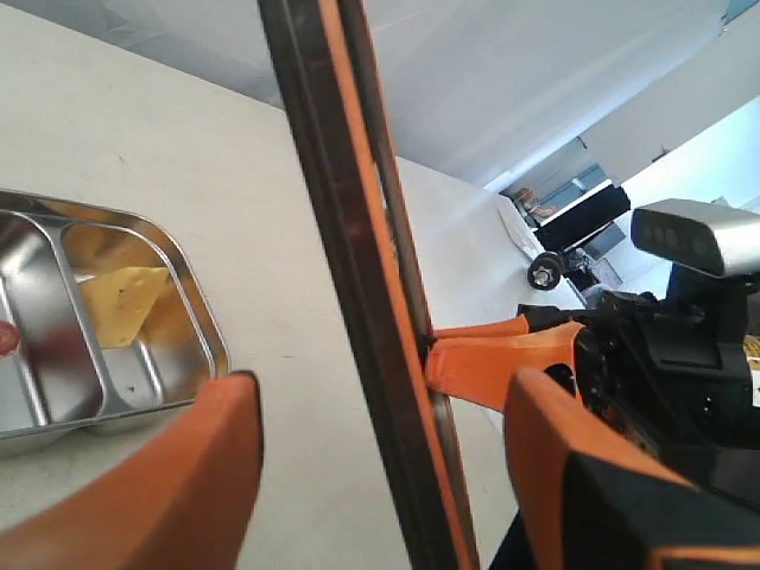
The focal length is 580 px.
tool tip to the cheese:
33 centimetres.
